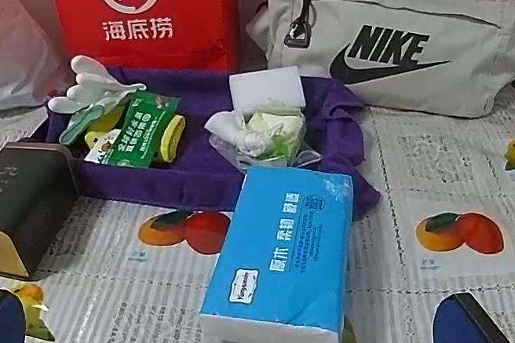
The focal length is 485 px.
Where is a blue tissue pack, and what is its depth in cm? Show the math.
Location: (283, 261)
Endpoints: (214, 263), (347, 273)
Size in the image = sqrt((347 - 214)**2 + (273 - 263)**2) = 133 px
True size ~ 8.9 cm
Depth = focal length * true size / size in the image = 485 * 8.9 / 133 = 32.5 cm
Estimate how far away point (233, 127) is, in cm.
48.8
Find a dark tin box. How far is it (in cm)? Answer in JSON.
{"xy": [8, 209], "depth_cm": 36.9}
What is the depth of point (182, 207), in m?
0.451
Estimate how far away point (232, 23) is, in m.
0.622
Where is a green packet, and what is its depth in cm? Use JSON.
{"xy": [136, 133], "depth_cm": 50.8}
